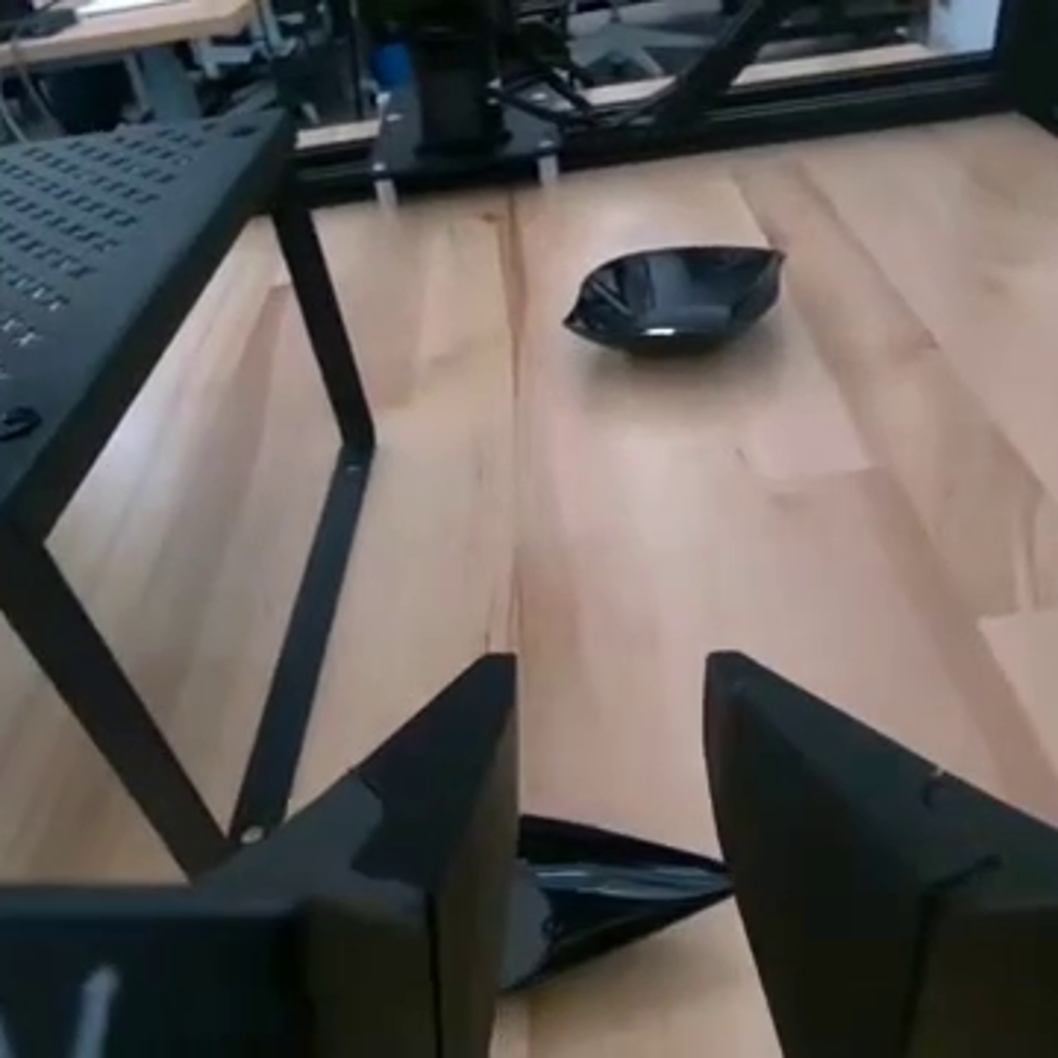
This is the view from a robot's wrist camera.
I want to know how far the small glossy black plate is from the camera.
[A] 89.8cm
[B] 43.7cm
[B]
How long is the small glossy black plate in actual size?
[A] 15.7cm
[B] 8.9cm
[B]
